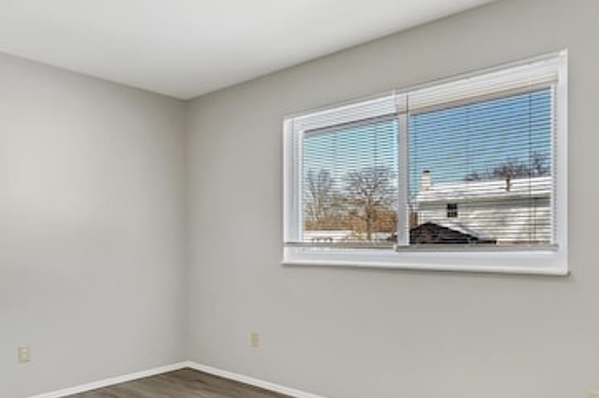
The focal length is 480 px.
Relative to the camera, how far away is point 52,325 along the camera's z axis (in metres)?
3.30

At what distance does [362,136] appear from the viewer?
11.2 feet

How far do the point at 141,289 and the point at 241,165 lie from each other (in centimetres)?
135

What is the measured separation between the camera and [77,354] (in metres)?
3.42

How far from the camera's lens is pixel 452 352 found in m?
2.77

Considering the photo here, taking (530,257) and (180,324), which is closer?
(530,257)

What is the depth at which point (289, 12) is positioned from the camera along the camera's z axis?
2825 mm

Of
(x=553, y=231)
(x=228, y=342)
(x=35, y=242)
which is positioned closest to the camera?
(x=553, y=231)

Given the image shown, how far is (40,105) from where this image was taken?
3384mm

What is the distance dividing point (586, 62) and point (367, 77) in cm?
121

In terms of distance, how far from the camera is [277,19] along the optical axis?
2903mm

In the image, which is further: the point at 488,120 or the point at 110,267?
the point at 110,267

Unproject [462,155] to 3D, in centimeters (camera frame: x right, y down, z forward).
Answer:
(92, -24, 292)

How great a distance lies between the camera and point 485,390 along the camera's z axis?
104 inches

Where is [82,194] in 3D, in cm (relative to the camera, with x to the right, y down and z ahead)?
(-169, -3, 358)

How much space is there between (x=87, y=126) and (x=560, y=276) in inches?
130

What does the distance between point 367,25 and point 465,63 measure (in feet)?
2.01

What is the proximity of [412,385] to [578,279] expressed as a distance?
1082mm

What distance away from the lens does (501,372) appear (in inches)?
103

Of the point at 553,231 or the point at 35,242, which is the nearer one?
the point at 553,231

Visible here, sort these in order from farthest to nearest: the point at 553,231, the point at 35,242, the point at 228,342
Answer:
the point at 228,342 > the point at 35,242 > the point at 553,231

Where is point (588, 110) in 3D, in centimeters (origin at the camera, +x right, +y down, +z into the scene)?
(136, -41, 250)

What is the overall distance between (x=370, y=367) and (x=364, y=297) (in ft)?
1.47
